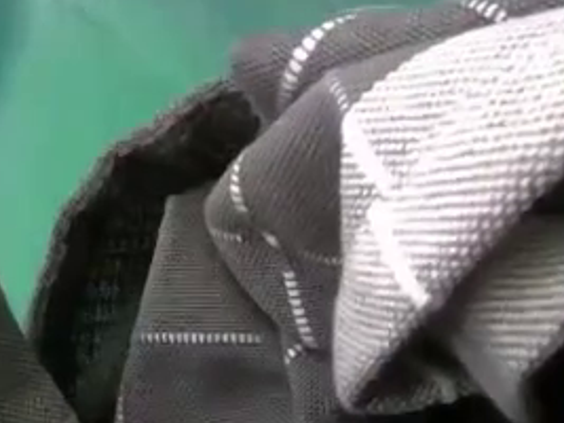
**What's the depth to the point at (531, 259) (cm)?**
~6.2 centimeters

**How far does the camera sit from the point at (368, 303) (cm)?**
~6.9 centimeters

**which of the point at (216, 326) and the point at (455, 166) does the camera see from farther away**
the point at (216, 326)

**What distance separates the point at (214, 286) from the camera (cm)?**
~10.6 centimeters

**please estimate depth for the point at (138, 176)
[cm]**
~11.5 centimeters

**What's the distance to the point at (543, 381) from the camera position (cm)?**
~6.7 centimeters

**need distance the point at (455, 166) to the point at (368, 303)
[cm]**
~1.7 centimeters

